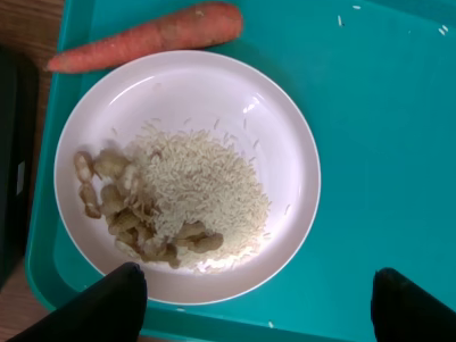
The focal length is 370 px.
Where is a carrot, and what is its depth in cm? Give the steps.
Location: (202, 26)
Edge pixels: (48, 64), (241, 15)
Apparent span = √((241 - 48)² + (64 - 15)²) = 199 px
Real span ≈ 12.6 cm
Depth = focal length × real span / apparent span = 370 × 12.6 / 199 = 23.4 cm
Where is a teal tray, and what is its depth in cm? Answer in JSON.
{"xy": [434, 107], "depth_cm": 28.7}
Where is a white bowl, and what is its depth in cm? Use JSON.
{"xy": [172, 88], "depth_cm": 25.9}
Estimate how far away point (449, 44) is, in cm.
27.8
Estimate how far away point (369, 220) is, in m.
0.300
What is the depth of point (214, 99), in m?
0.264
